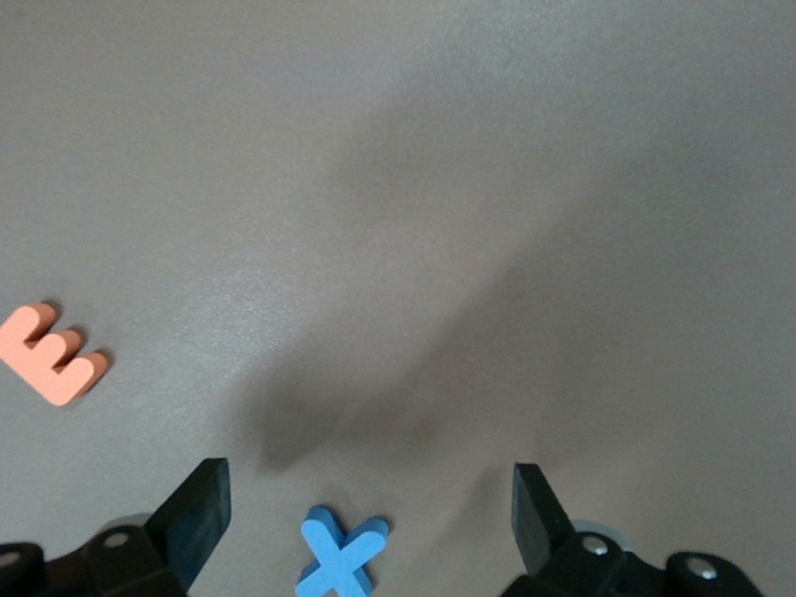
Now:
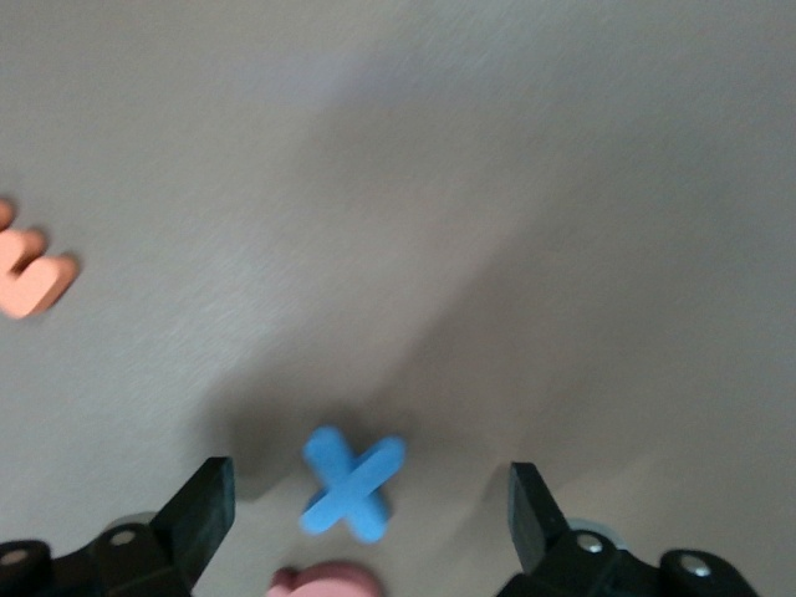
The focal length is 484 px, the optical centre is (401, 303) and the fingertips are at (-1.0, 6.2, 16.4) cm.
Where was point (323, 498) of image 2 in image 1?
[315, 571]
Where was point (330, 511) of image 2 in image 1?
[321, 584]
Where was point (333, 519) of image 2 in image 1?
[324, 590]
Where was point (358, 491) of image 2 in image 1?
[347, 567]
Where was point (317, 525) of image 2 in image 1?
[309, 594]
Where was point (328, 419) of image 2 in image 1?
[323, 501]
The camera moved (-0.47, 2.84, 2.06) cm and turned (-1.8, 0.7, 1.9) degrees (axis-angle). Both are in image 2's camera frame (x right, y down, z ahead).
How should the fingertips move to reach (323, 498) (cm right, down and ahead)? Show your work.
Same point in image 1: (315, 571)
Lens distortion: small
Corrected for the turn = (315, 571) rotated by (1.8, -0.7, -1.9) degrees = (319, 555)
Parallax in y = 555 − 498 = 57 px
Pixels from centre = 555 − 303 = 252 px
Depth = (focal length × move down − pixels from centre × move ahead) ÷ parallax = (484 × 2.84 − 252 × 2.06) ÷ 57 = (1374.56 − 519.12) ÷ 57 = 855.44 ÷ 57 = 15.0 cm
Right of the camera = (x − centre x) × depth ÷ focal length = (323 − 401) × 15.0 ÷ 484 = -2.4 cm
Down from the camera = (y − centre y) × depth ÷ focal length = (498 − 303) × 15.0 ÷ 484 = 6.0 cm
From the fingertips = (right, down, depth) − fingertips = (-2.4, 6.0, 15.0) − (-1.0, 6.2, 16.4) = (-1.4, -0.2, -1.4) cm
Between the fingers? yes
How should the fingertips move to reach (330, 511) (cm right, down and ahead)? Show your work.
Same point in image 1: (321, 584)
Lens distortion: small
Corrected for the turn = (321, 584) rotated by (1.8, -0.7, -1.9) degrees = (325, 567)
Parallax in y = 567 − 511 = 56 px
Pixels from centre = 567 − 303 = 264 px
Depth = (focal length × move down − pixels from centre × move ahead) ÷ parallax = (484 × 2.84 − 264 × 2.06) ÷ 56 = (1374.56 − 543.84) ÷ 56 = 830.72 ÷ 56 = 14.8 cm
Right of the camera = (x − centre x) × depth ÷ focal length = (330 − 401) × 14.8 ÷ 484 = -2.2 cm
Down from the camera = (y − centre y) × depth ÷ focal length = (511 − 303) × 14.8 ÷ 484 = 6.4 cm
From the fingertips = (right, down, depth) − fingertips = (-2.2, 6.4, 14.8) − (-1.0, 6.2, 16.4) = (-1.2, 0.2, -1.6) cm
Between the fingers? yes
